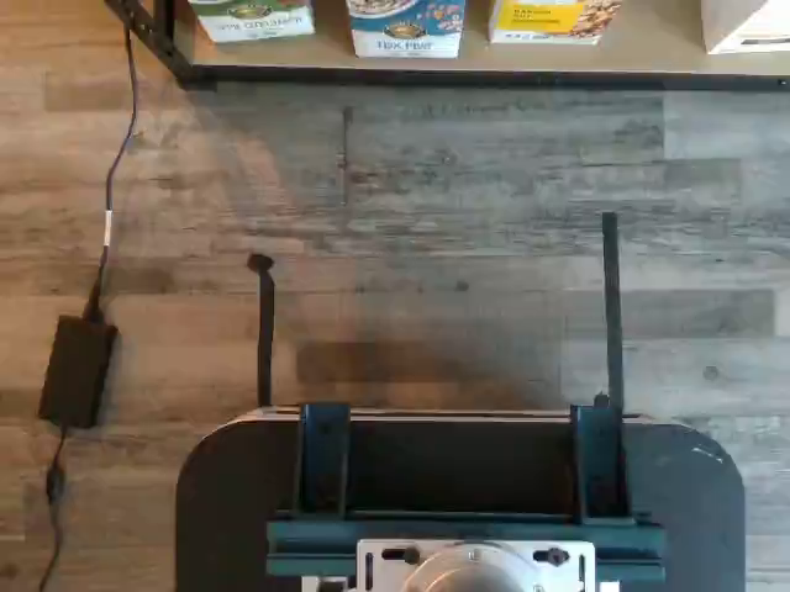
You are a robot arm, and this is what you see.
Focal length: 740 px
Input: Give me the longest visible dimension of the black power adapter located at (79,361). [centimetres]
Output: About 14.6 centimeters
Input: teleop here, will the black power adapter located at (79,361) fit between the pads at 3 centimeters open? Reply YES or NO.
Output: NO
